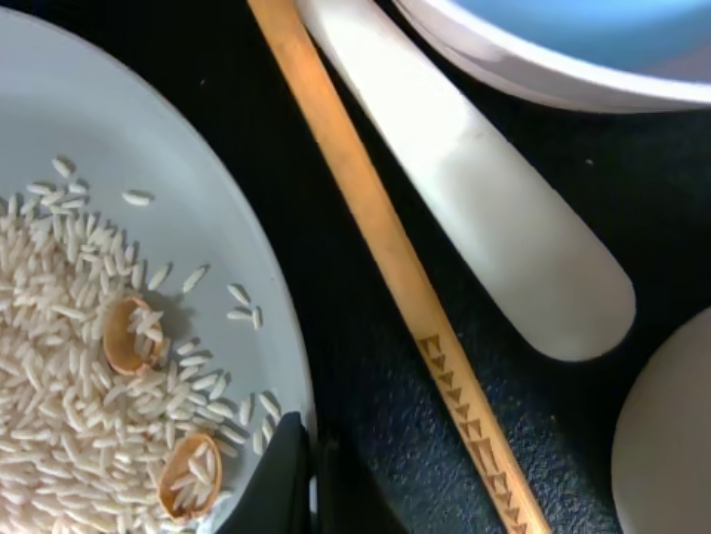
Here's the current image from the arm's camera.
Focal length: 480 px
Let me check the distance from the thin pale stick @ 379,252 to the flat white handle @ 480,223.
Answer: 2.0 cm
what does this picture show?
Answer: it's a close-up of a dish of rice beside a patterned wooden stick and a white handle, with gripper tips at the bottom edge.
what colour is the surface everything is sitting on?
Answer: black or very dark
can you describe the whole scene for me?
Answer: a pale dish of white rice grains with two small brown shell-like pieces sits on the left of a dark surface. a wooden stick with a carved triangle pattern and a smooth white rounded handle lie next to it. parts of two other pale round items show at the right, and dark gripper tips poke in from the bottom.
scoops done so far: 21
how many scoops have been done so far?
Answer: 21 scoops have been done so far.
